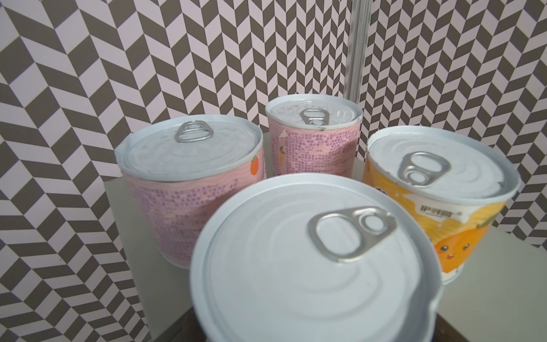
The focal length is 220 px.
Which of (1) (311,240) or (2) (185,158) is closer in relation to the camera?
(1) (311,240)

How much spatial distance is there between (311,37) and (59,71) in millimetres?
388

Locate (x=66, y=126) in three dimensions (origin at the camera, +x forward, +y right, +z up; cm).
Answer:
(28.4, -22.0, 4.3)

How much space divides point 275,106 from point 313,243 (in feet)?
0.410

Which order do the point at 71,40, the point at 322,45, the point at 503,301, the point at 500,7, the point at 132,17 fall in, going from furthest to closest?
the point at 322,45 → the point at 500,7 → the point at 132,17 → the point at 71,40 → the point at 503,301

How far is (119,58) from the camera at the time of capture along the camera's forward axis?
0.978 ft

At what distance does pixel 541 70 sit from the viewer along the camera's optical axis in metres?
0.313

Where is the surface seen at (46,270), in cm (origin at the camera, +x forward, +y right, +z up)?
(31.6, -27.8, -11.7)

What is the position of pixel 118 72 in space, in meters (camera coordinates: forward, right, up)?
(0.302, -0.177, 0.105)

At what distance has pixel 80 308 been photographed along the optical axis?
353 mm

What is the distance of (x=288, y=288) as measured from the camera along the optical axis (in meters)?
0.067

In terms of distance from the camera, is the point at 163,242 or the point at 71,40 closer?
the point at 163,242

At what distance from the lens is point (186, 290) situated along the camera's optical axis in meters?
0.126

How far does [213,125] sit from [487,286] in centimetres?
18.9

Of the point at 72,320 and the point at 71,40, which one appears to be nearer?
the point at 71,40

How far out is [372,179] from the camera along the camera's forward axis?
10.9cm

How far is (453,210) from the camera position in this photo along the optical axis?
83 mm

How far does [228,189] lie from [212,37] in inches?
12.51

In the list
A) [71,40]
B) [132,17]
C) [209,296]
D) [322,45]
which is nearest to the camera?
[209,296]

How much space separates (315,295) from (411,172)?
74mm

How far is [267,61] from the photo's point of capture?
428 mm

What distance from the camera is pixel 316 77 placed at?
0.518m

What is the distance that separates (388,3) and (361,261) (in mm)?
569
